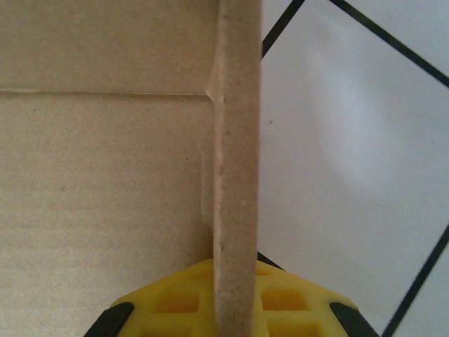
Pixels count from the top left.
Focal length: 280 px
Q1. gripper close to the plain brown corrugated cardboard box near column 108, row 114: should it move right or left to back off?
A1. Right

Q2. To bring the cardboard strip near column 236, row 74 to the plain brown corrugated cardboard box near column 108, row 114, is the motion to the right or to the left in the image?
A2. Left

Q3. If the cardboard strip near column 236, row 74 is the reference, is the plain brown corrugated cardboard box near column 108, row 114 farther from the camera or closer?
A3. Farther

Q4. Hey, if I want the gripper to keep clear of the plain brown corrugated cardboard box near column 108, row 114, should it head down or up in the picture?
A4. Down

